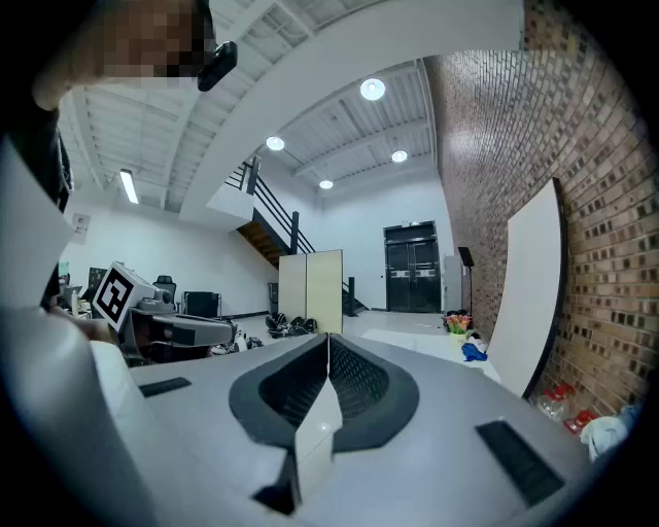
Prompt: Depth reading at the spot at [469, 252]?
Response: Approximately 2.39 m

Prompt: Tell me the distance from the camera to the spot at [463, 244].
Response: Approximately 3.21 m

Prompt: Find the distance between the spot at [303, 246] and the camera.
Response: Approximately 5.15 m

Prompt: Let me know the depth of the spot at [447, 242].
Response: Approximately 4.64 m

Prompt: Which object has the greater depth, the spot at [307, 219] or the spot at [246, 302]?
Response: The spot at [307, 219]

Prompt: Checking: how far is the spot at [410, 136] from my camera right now?
Response: Approximately 4.27 m

Prompt: Measure the straight-line distance from the spot at [246, 302] to the spot at [447, 242].
Response: Approximately 6.89 m

